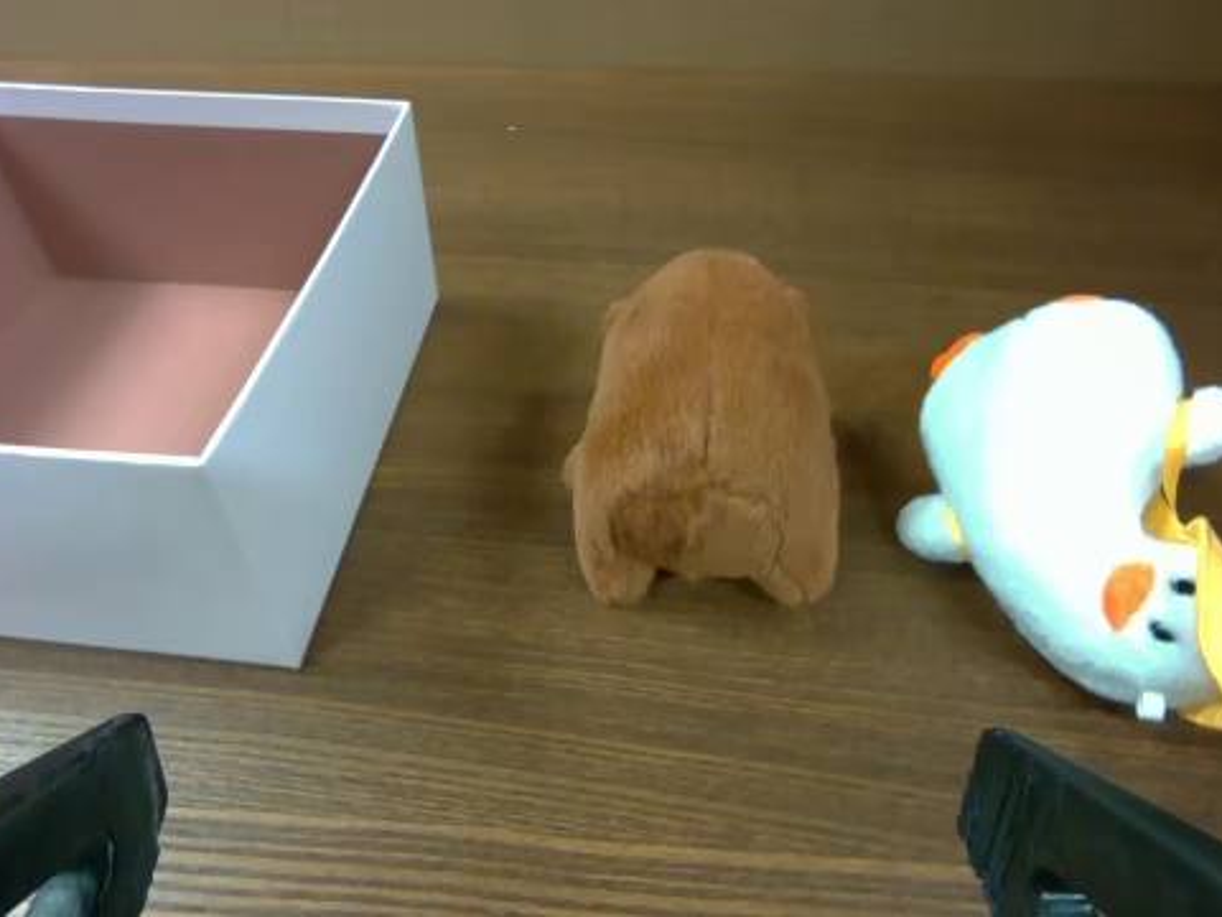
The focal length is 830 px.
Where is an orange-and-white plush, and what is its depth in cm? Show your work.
Location: (1062, 429)
Edge pixels: (1020, 631), (1215, 388)
Size in pixels = √((1215 - 1020)² + (631 - 388)²) = 312 px
Physical size ≈ 9.1 cm
Distance = focal length × physical size / size in pixels = 830 × 9.1 / 312 = 24.2 cm
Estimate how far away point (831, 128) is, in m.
0.497
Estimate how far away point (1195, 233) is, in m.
0.418
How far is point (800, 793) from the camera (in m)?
0.224
